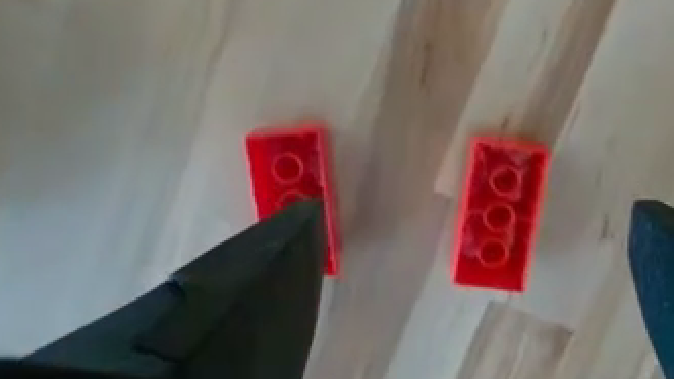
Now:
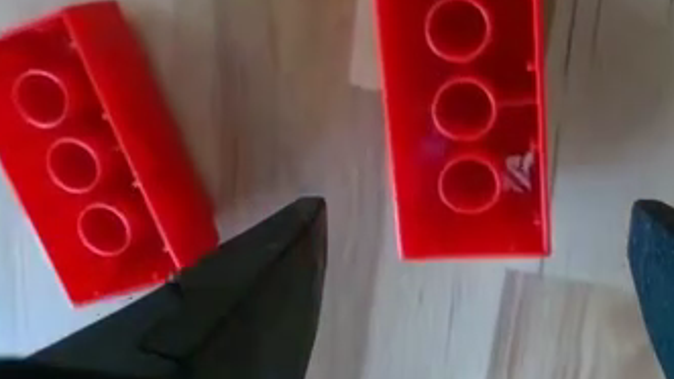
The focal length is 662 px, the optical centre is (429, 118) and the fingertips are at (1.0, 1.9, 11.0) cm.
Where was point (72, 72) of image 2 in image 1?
[308, 158]
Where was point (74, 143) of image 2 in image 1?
[297, 194]
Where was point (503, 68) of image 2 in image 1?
[521, 203]
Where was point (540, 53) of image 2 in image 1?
[539, 200]
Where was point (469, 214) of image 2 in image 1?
[489, 267]
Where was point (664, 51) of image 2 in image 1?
[589, 205]
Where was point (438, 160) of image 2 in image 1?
[480, 238]
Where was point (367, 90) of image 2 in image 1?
[445, 196]
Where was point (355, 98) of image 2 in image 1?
[435, 199]
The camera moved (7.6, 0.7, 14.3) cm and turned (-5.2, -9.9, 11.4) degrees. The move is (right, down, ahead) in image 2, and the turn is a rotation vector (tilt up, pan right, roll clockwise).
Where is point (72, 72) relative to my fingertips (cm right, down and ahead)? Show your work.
In image 1: (308, 158)
Lens distortion: small
Corrected for the turn = (308, 158) rotated by (5.2, 9.9, -11.4) degrees = (427, 109)
Parallax in x = 427 - 72 = 355 px
Pixels from centre = 427 - 429 = -2 px
Depth = (focal length · move right - pixels from centre · move ahead) / parallax = (662 · 7.6 - (-2) · 14.3) / 355 = (5031.2 - (-28.6)) / 355 = 5059.8 / 355 = 14.3 cm
Right of the camera = (x - centre x) · depth / focal length = (72 - 429) · 14.3 / 662 = -7.7 cm
Down from the camera = (y - centre y) · depth / focal length = (72 - 118) · 14.3 / 662 = -1.0 cm
Offset = (right, down, depth) - fingertips = (-7.7, -1.0, 14.3) - (1.0, 1.9, 11.0) = (-8.7, -2.9, 3.3) cm
If I closed now, would that point be between the fingertips? no
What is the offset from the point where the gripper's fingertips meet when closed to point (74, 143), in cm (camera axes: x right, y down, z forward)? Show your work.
In image 1: (297, 194)
Lens distortion: small
Corrected for the turn = (297, 194) rotated by (5.2, 9.9, -11.4) degrees = (424, 146)
Parallax in x = 424 - 74 = 350 px
Pixels from centre = 424 - 429 = -5 px
Depth = (focal length · move right - pixels from centre · move ahead) / parallax = (662 · 7.6 - (-5) · 14.3) / 350 = (5031.2 - (-71.5)) / 350 = 5102.7 / 350 = 14.6 cm
Right of the camera = (x - centre x) · depth / focal length = (74 - 429) · 14.6 / 662 = -7.8 cm
Down from the camera = (y - centre y) · depth / focal length = (143 - 118) · 14.6 / 662 = 0.6 cm
Offset = (right, down, depth) - fingertips = (-7.8, 0.6, 14.6) - (1.0, 1.9, 11.0) = (-8.8, -1.3, 3.6) cm
If I closed now, would that point be between the fingertips? no
